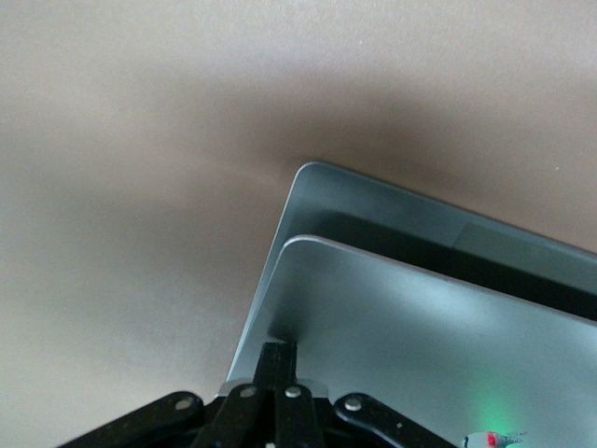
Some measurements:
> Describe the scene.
A silver-grey device that looks like a partly open laptop lies on a plain, light brownish surface. A black gripper reaches in from the bottom edge, and a green glow shows on the metal near the lower right.
> Please estimate how far the point at (358, 157) lies from the lid at (420, 346). (in mm) Reply in plain English.
Estimated: 92 mm.
> Give me the range from the camera to the lid at (420, 346). (in mm) Reply in plain English.
167 mm, roughly.
> Along the viewing direction, how far away is the point at (72, 199)? (in mm) Reply in plain English.
The camera is 179 mm from the point at (72, 199).
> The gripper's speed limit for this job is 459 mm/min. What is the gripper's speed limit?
The speed limit is 459 mm/min.
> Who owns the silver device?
The photo can't tell.
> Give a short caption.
A black gripper at the corner of a silver, rounded-edge device on a plain surface.
